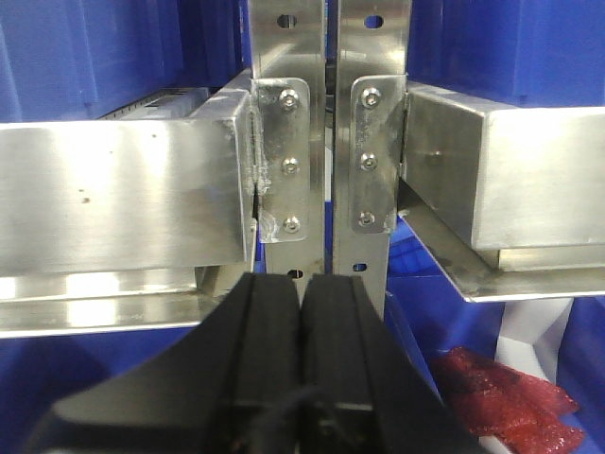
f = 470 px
Looking at point 362,414 and point 23,102, the one further back is point 23,102.
Point 70,77 sits thirty centimetres from the camera.
Given point 114,34 and point 359,113, the farther one from the lens is point 114,34.
Between point 354,158 and point 359,113, the distance is three centimetres.
Relative to the camera, point 354,158 sits at a depth of thirty-four centimetres.
Taking depth into account, point 569,162 and point 70,77 are twenty-nine centimetres apart.
The vector from point 23,102 to point 114,34 has a length of seventeen centimetres.
